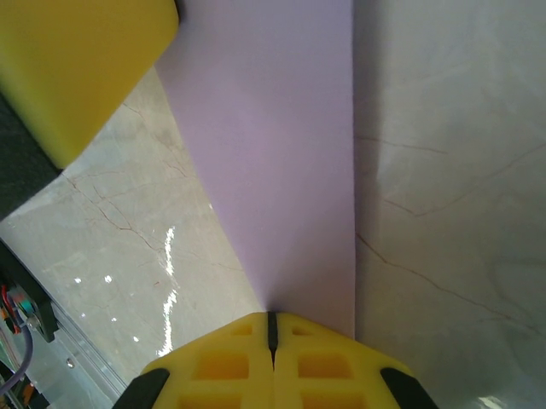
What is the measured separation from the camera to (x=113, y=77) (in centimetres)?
5.7

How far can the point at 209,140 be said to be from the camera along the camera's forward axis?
0.270ft

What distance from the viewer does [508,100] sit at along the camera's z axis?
0.143 ft

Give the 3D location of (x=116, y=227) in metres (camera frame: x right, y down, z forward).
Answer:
(-0.062, 0.009, 0.135)

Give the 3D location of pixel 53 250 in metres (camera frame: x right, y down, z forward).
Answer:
(-0.134, 0.028, 0.207)

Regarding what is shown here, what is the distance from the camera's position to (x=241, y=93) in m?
0.07

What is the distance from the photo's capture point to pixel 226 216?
90 mm

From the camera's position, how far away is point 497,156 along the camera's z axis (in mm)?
47

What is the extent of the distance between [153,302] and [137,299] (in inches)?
0.61

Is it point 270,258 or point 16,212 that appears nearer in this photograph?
point 270,258

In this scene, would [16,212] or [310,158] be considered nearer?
[310,158]

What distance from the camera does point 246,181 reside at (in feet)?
0.27

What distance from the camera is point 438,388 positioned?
0.228 ft

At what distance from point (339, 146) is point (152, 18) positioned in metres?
0.04

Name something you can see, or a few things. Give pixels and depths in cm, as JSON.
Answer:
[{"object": "paper", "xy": [273, 153], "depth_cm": 7.3}]

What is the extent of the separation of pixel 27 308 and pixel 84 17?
331 mm

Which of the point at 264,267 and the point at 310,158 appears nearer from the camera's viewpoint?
the point at 310,158

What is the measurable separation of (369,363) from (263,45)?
64 mm
